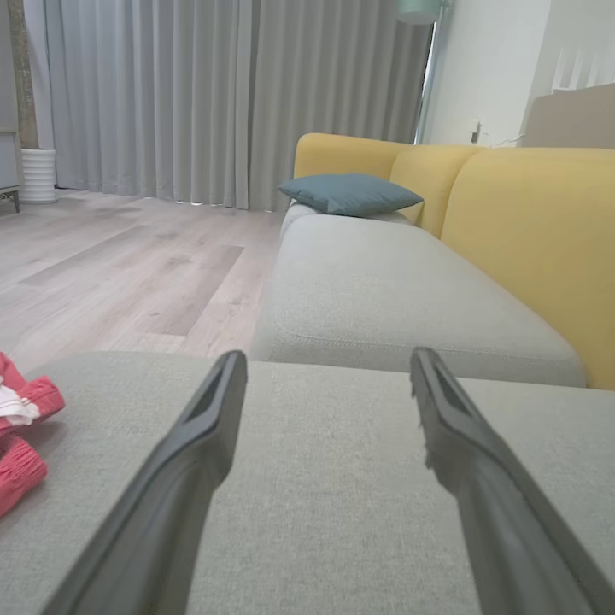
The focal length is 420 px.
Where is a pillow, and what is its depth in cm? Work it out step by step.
Pixel: (338, 193)
Edge pixels: (287, 195), (418, 195)
Apparent span = 418 - 287 = 131 px
Actual span ≈ 57.0 cm
Distance from the camera = focal length * actual span / apparent span = 420 * 57.0 / 131 = 182.7 cm
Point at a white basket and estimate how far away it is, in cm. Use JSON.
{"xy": [38, 159], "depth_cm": 277.6}
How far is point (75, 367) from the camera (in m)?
0.44
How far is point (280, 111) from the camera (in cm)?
341.1
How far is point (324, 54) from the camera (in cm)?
326.0
